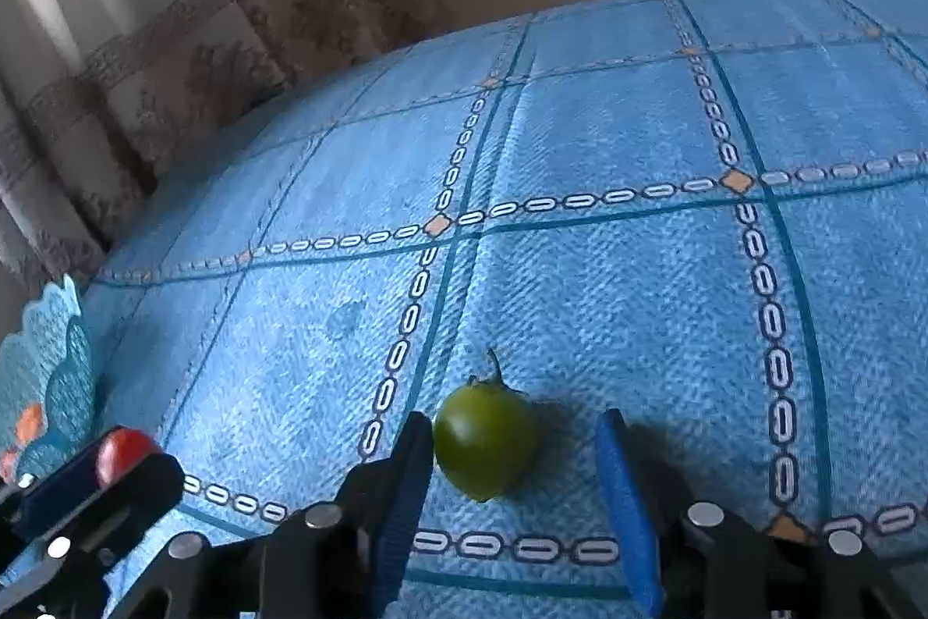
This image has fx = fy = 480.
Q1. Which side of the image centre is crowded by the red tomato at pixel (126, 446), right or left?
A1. left

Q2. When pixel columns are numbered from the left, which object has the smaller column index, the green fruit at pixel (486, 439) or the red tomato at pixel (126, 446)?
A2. the red tomato

